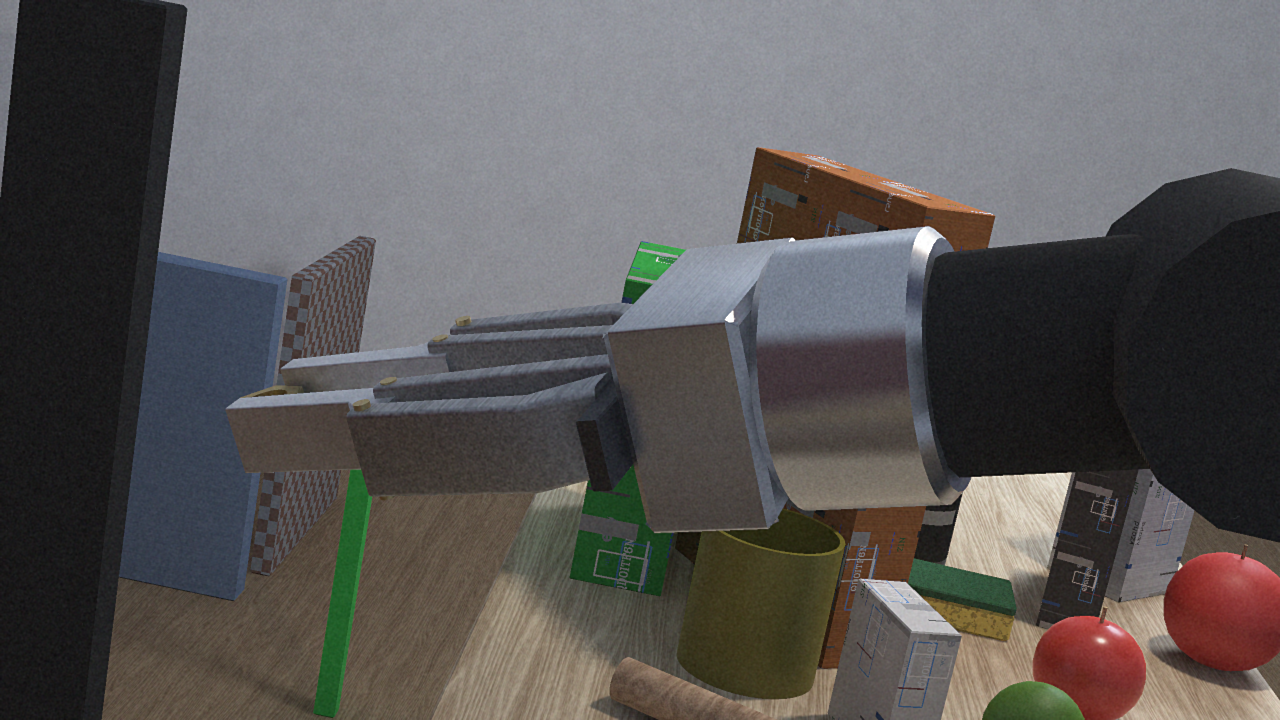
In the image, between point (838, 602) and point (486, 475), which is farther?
point (838, 602)

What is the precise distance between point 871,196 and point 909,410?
0.623 meters

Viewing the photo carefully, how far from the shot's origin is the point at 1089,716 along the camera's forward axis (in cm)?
97.2

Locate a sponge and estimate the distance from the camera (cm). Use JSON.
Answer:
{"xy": [966, 598], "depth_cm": 109.7}

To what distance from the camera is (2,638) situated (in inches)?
86.49

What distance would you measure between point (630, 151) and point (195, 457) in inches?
61.14

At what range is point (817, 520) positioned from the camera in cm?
98.8

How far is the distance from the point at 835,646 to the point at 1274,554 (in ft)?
14.047

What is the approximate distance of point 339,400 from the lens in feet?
1.446

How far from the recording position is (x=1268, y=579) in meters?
1.102

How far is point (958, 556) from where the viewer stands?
1261 millimetres

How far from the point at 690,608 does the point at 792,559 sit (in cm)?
7.6

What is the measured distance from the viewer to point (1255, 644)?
3.573 ft

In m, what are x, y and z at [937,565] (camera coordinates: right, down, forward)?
(0.209, 0.144, 1.151)

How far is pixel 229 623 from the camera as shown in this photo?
3077 millimetres

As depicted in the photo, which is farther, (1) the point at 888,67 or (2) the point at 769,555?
(1) the point at 888,67

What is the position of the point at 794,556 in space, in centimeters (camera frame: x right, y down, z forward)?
(8.7, 11.0, 91.9)

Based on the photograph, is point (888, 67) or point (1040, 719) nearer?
point (1040, 719)
